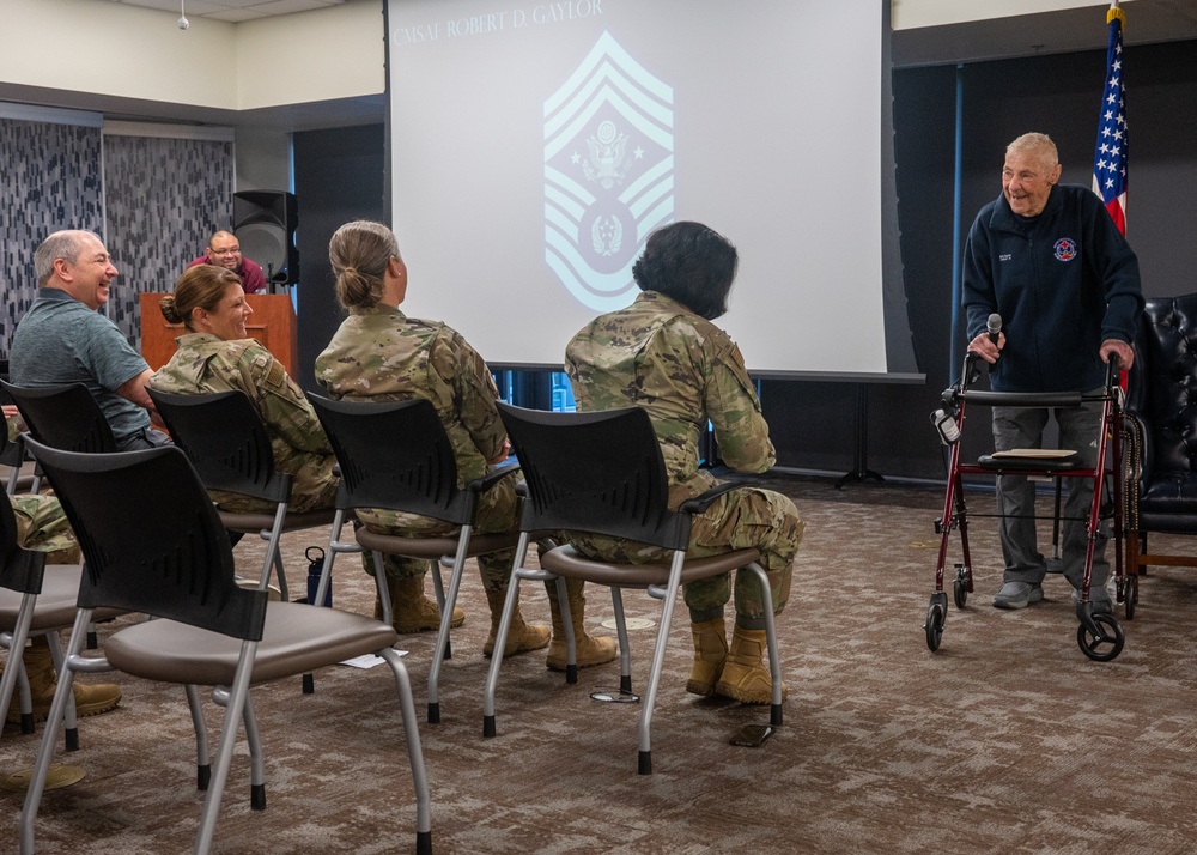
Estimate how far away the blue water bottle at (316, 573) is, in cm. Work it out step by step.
Endpoints: (311, 546), (312, 604)
Real size ≈ 18.4 cm
Apparent size = √((312 − 311)² + (604 − 546)²) = 58 px
Focal length ≈ 1290 px
Depth = focal length × real size ÷ apparent size = 1290 × 18.4 ÷ 58 = 409.2 cm
